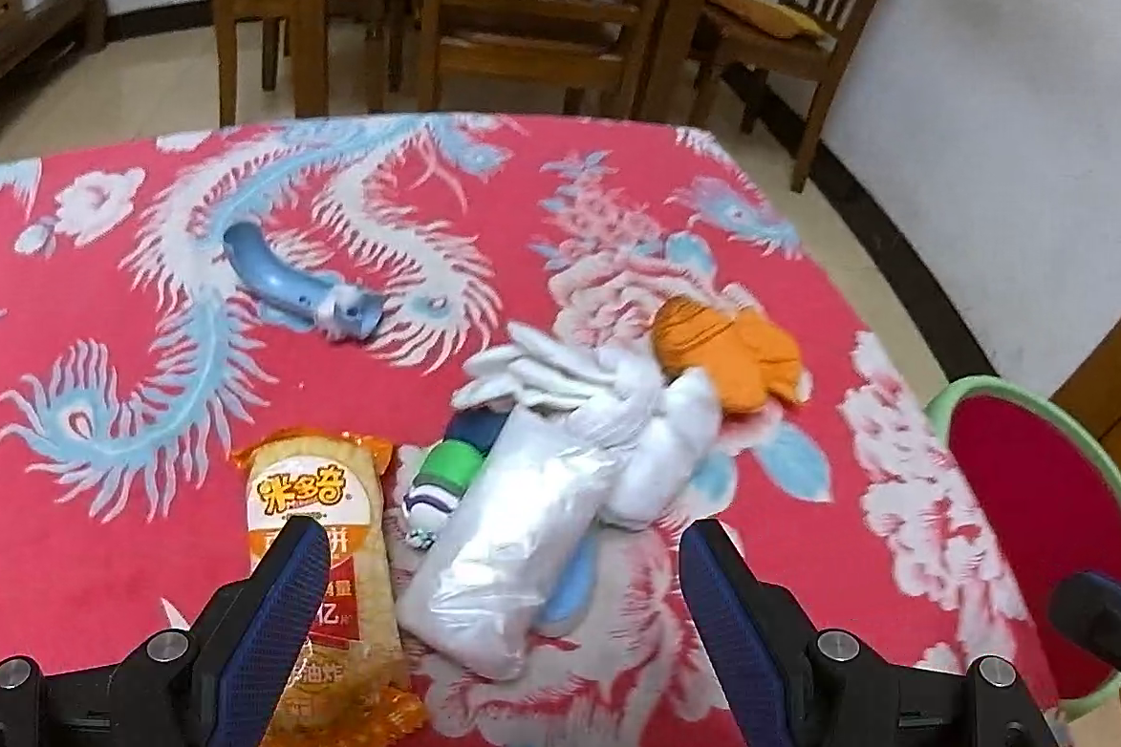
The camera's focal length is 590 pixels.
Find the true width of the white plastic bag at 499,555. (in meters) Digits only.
0.032
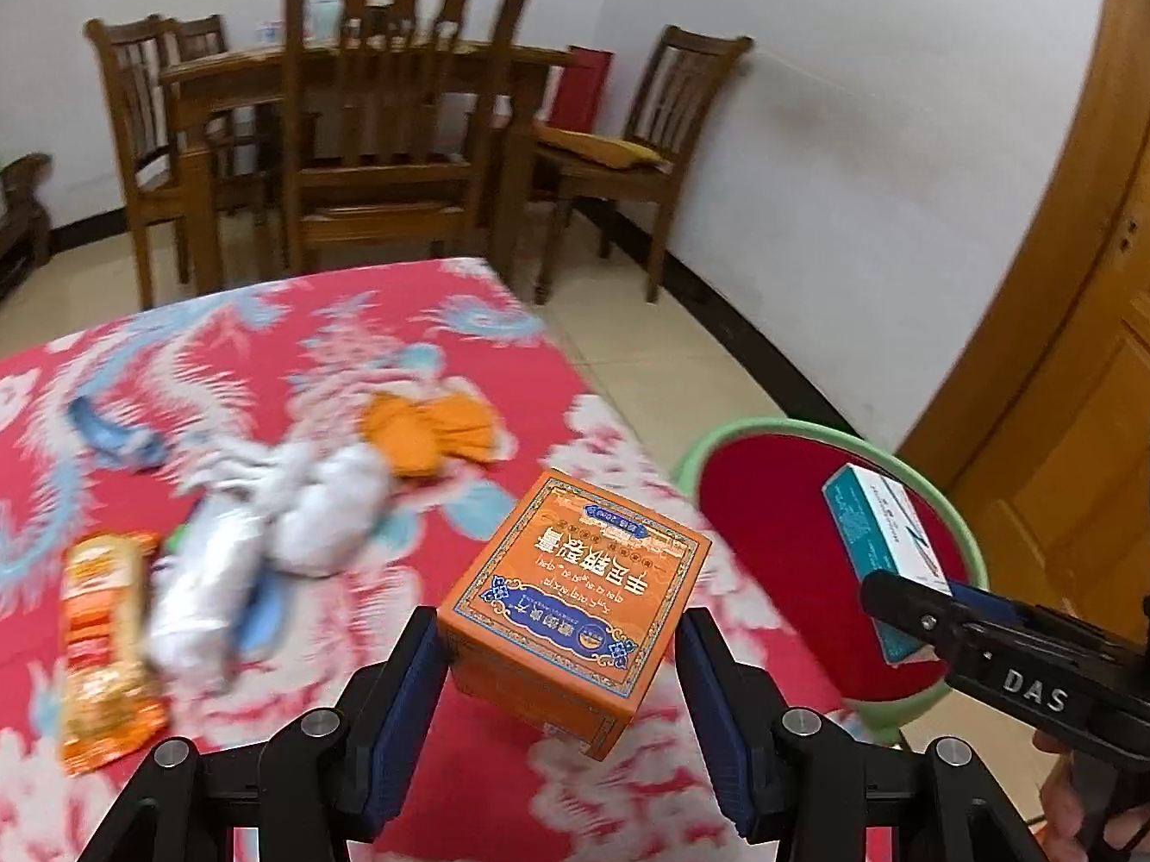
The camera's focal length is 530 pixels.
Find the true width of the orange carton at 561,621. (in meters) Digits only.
0.044
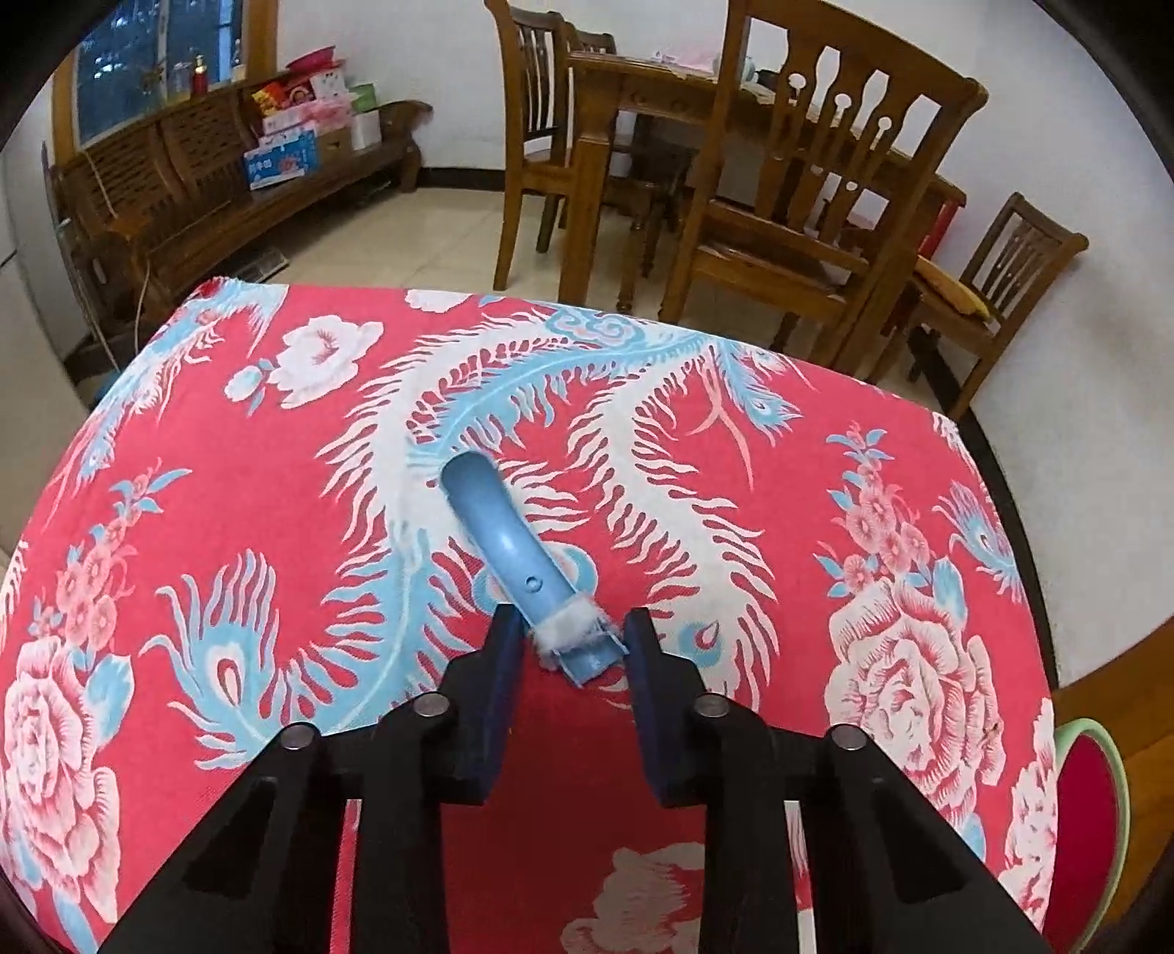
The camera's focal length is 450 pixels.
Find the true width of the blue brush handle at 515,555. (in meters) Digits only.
0.015
